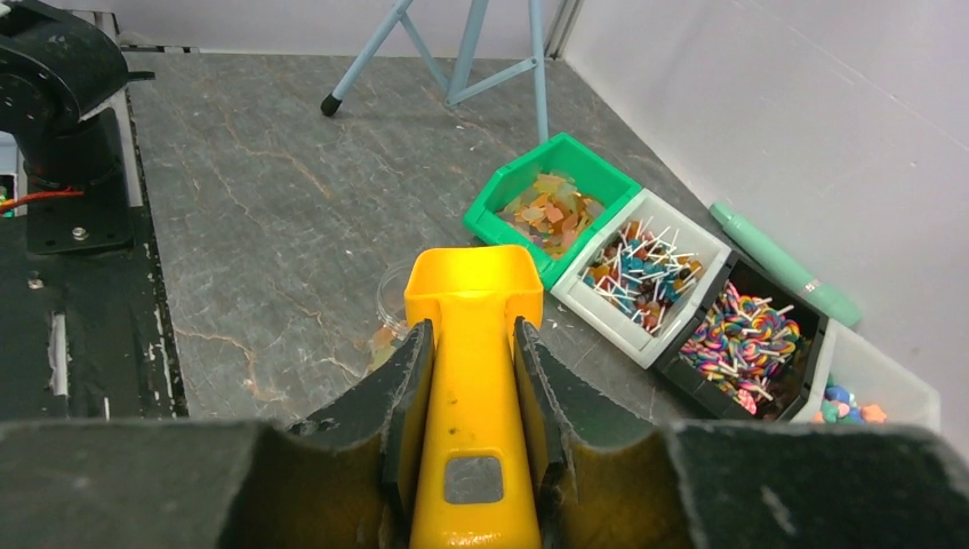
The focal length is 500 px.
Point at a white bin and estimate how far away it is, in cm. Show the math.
Location: (624, 332)
Endpoints: (595, 234), (693, 313)
Size in pixels = √((693 − 595)² + (313 − 234)²) = 126 px
Actual size ≈ 11.9 cm
Depth = focal length × actual size ÷ size in pixels = 500 × 11.9 ÷ 126 = 47.2 cm
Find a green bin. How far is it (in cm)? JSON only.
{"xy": [560, 157], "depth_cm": 60.8}
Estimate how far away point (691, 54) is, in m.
0.753
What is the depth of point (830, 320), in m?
0.517
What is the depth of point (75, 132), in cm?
40.1
